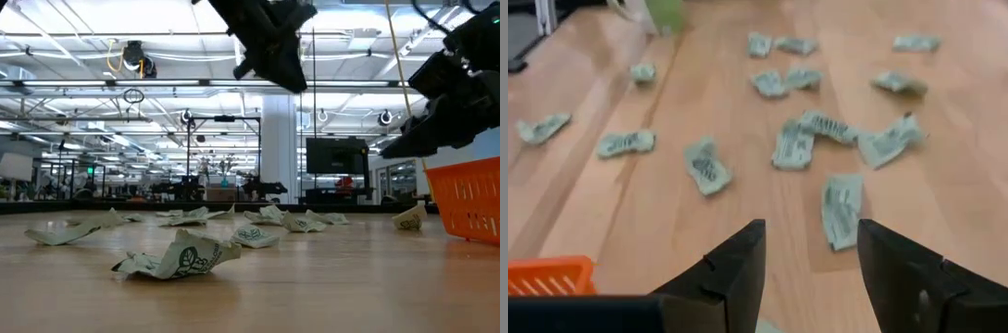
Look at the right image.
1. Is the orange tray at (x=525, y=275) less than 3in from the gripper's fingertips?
no
